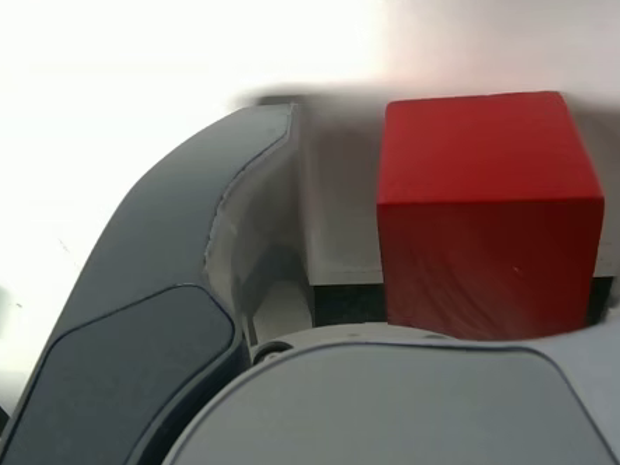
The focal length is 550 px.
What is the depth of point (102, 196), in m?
0.17
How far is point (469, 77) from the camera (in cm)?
12.7
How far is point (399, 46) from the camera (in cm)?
12.6
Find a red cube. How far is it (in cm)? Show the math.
Pixel: (487, 202)
Opposite edges: (377, 215), (602, 215)
Span in pixels = 602 - 377 = 225 px
Actual span ≈ 3.9 cm
Distance = focal length · actual span / span in pixels = 550 · 3.9 / 225 = 9.5 cm
